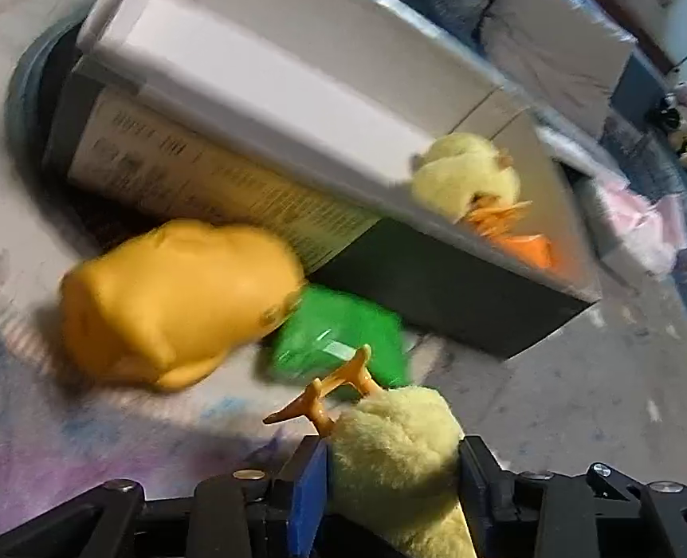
which one is more distant the surface at (20, 432) or the surface at (554, 554)
(1) the surface at (20, 432)
(2) the surface at (554, 554)
Answer: 1
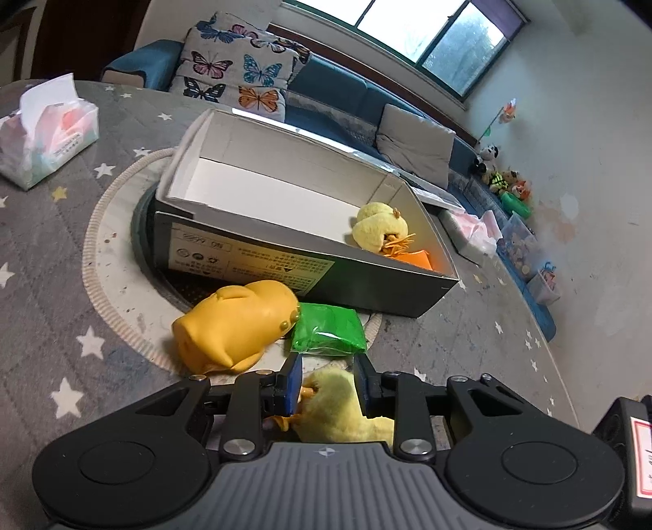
which one is more distant the surface at (487, 331) or the surface at (79, 313)
(1) the surface at (487, 331)
(2) the surface at (79, 313)
Answer: 1
